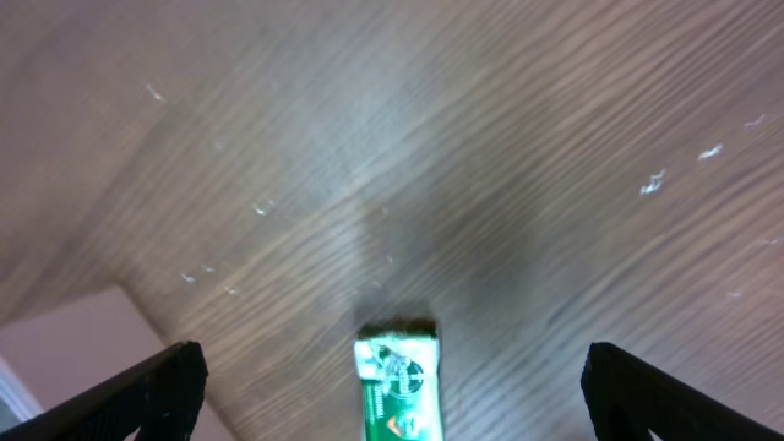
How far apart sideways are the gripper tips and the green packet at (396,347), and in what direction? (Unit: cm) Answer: Right: 0.4 cm
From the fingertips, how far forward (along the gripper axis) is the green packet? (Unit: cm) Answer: 13.1 cm
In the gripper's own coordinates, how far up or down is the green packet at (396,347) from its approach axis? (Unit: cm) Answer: Down: 11.4 cm
